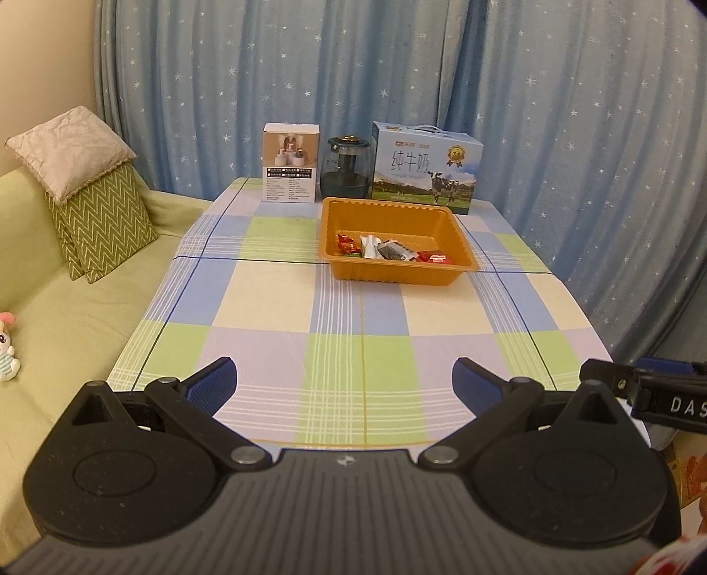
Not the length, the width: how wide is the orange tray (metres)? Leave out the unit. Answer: 0.275
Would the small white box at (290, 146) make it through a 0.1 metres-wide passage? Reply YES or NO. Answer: NO
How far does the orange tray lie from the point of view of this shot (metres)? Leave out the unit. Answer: 0.701
